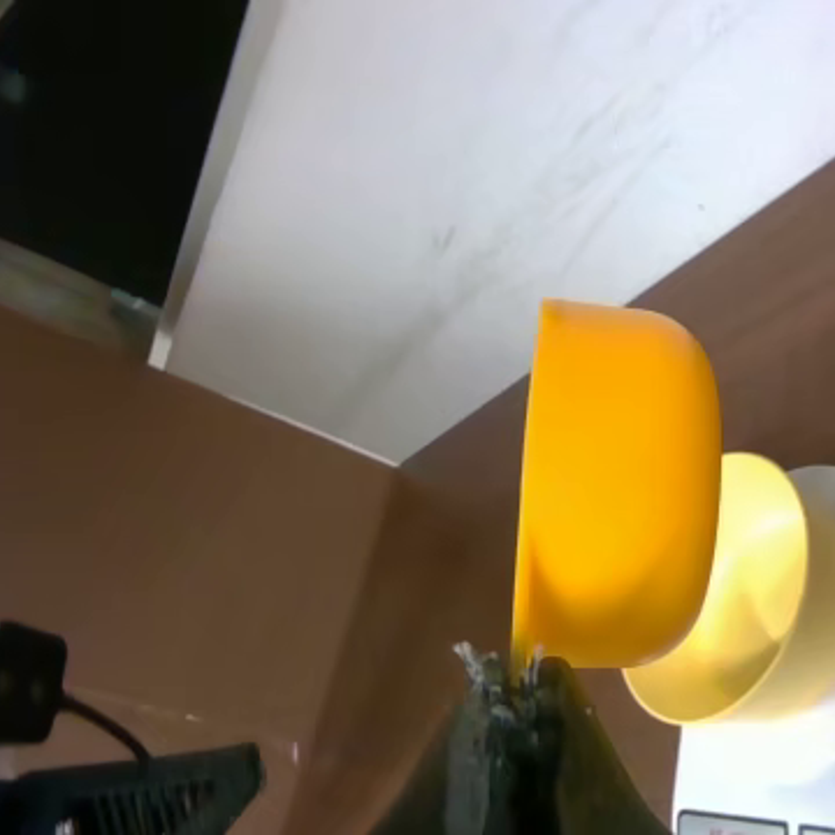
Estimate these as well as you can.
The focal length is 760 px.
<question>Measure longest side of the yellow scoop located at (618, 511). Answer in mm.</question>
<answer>Maybe 52 millimetres.</answer>
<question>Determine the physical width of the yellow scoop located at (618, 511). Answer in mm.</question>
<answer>I'd say 28 millimetres.</answer>
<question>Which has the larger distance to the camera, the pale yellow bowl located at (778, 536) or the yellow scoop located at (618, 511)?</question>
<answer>The pale yellow bowl is further away.</answer>
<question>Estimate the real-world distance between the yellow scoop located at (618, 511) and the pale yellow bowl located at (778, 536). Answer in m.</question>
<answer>Best guess: 0.28 metres.</answer>
